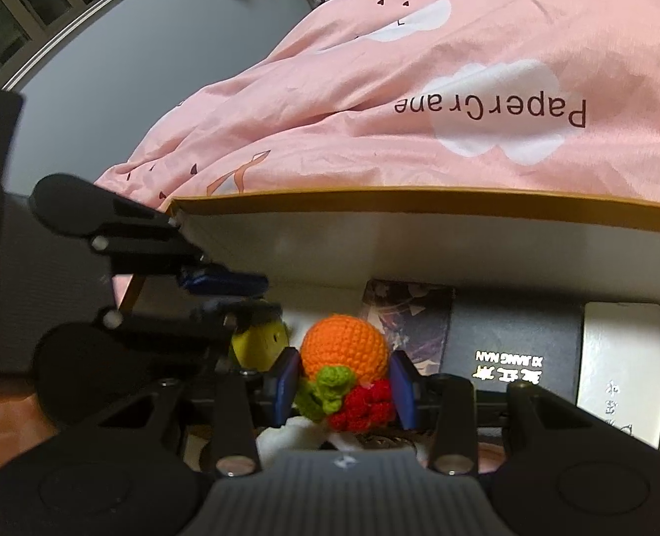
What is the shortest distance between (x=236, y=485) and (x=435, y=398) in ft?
0.200

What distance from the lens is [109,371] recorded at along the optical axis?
0.115 meters

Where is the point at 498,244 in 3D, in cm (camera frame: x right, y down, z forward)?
(7.4, -1.1, 15.1)

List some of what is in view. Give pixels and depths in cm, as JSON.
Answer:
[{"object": "dark booklet", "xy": [516, 333], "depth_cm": 17.1}, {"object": "white card", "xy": [622, 373], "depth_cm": 13.8}, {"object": "open box", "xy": [451, 254], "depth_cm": 17.4}, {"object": "knitted orange", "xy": [343, 346], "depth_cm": 13.7}, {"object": "picture card", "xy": [409, 314], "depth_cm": 20.9}]

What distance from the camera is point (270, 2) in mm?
1426

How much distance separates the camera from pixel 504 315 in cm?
17.8

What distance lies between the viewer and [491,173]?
0.283 meters

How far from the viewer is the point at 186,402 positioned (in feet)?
0.277

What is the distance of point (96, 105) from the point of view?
3.288ft

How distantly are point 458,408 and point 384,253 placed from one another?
0.404 feet

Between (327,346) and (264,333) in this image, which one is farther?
(264,333)

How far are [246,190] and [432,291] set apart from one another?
231 millimetres

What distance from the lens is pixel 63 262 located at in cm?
12.6

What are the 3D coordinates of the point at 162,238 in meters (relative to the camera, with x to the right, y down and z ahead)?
(-0.090, -0.016, 0.184)

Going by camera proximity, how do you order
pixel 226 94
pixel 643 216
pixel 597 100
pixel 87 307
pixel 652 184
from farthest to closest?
pixel 226 94 > pixel 597 100 > pixel 652 184 > pixel 87 307 > pixel 643 216

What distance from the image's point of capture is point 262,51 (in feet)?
4.895

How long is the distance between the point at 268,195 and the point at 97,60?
1.293 m

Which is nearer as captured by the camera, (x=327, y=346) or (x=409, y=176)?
(x=327, y=346)
